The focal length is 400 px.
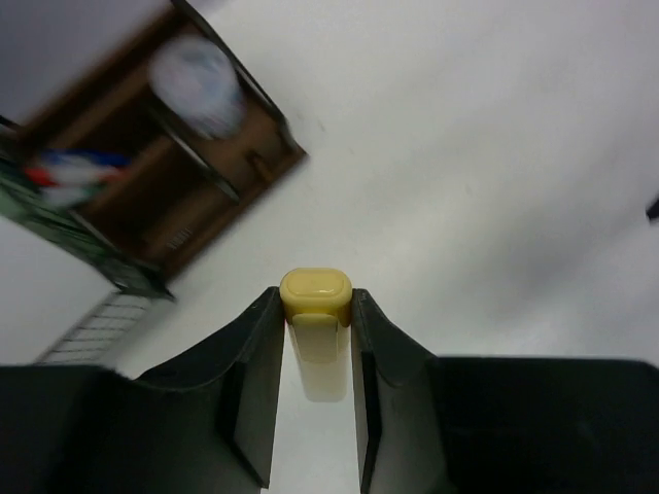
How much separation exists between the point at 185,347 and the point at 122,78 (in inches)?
10.44

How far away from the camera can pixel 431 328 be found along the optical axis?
0.41m

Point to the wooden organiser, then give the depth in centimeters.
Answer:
[175,196], 38.5 centimeters

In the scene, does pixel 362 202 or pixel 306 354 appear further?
pixel 362 202

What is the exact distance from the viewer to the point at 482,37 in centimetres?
49.8

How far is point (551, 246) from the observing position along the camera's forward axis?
0.42 metres

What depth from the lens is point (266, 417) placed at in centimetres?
10.3

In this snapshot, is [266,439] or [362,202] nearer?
[266,439]

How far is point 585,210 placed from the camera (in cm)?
43.2

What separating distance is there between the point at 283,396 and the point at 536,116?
422 mm

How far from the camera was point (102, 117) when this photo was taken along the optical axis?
34.1 centimetres

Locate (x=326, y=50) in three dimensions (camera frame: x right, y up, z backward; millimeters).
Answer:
(-7, 255, -508)

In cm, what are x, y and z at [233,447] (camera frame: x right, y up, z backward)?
(-1.8, -3.5, -7.1)

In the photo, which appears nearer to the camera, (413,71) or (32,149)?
(32,149)

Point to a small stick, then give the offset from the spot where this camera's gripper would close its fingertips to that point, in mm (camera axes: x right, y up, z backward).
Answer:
(317, 291), offset (1, 4, 24)

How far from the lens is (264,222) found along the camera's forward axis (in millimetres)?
454

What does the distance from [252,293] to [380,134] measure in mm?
235

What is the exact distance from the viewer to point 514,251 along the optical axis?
0.43 m

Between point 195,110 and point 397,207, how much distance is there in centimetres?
22.9
